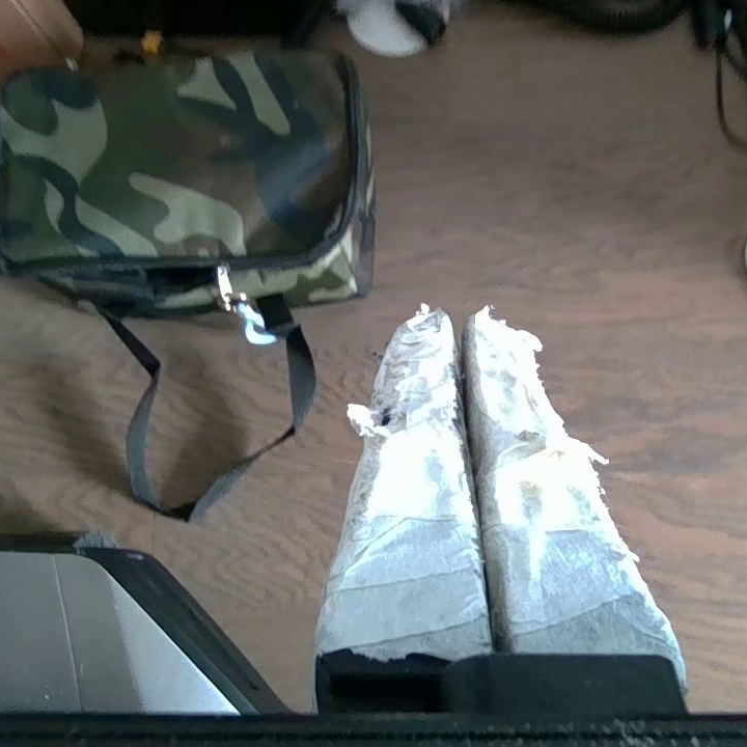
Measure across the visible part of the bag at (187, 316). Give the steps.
Actual size ≈ 42.4 cm
Endpoints: (170, 58), (201, 511)
Apparent size = sqrt((201 - 170)^2 + (511 - 58)^2) = 454 px
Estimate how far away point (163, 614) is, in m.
0.411
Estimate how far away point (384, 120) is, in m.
0.758
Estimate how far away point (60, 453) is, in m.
0.697
